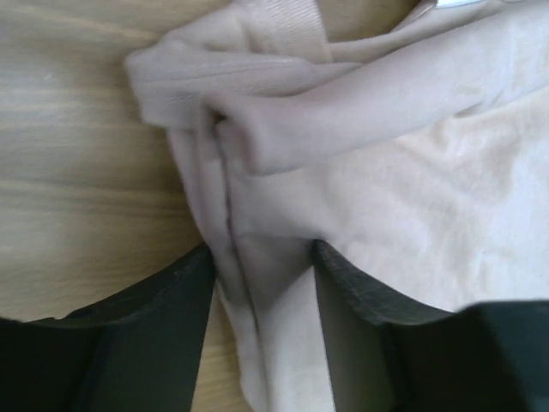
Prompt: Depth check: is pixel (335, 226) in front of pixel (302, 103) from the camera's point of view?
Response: Nope

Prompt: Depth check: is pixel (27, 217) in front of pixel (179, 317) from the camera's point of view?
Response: Nope

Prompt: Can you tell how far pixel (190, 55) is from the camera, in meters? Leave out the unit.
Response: 0.117

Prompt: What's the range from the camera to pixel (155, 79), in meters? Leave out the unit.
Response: 0.116

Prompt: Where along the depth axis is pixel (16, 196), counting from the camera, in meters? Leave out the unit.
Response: 0.117

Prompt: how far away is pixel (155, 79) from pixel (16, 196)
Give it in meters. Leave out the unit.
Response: 0.064

